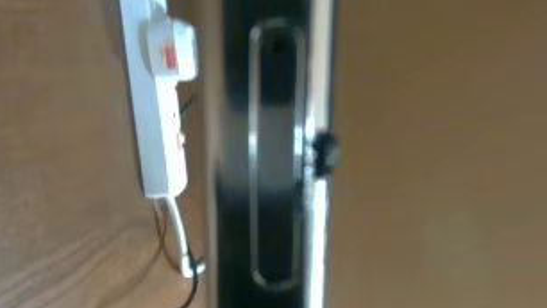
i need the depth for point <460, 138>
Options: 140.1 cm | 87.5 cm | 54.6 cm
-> 87.5 cm
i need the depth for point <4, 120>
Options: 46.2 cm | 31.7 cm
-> 31.7 cm
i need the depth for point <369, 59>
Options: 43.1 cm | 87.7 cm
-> 87.7 cm
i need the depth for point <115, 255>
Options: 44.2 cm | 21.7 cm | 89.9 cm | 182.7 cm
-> 44.2 cm
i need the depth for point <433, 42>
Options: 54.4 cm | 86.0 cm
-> 86.0 cm
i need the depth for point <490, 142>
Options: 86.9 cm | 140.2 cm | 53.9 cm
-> 86.9 cm
